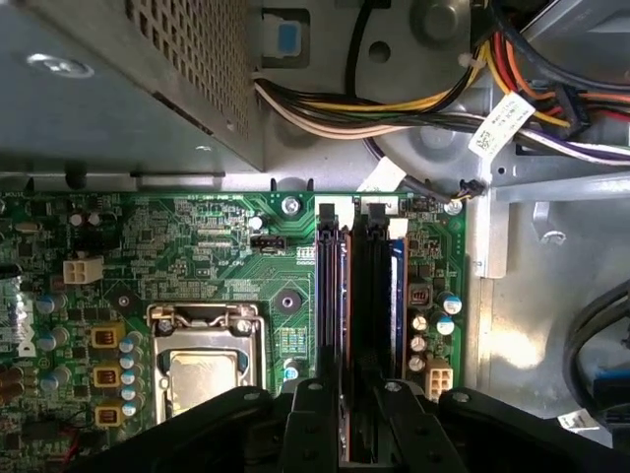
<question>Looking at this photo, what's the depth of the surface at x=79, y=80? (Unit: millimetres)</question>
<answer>The surface at x=79, y=80 sits about 49 mm away.</answer>
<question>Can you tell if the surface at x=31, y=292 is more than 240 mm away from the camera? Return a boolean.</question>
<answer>False</answer>
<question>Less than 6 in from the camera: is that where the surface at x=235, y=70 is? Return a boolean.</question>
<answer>True</answer>
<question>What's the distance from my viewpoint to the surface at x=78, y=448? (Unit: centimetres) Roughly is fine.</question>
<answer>18 cm, roughly.</answer>
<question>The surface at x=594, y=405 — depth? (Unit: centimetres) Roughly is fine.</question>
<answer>About 18 cm from the camera.</answer>
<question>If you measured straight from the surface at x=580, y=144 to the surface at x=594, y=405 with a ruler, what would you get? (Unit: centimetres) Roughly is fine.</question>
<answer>The distance is about 12 cm.</answer>
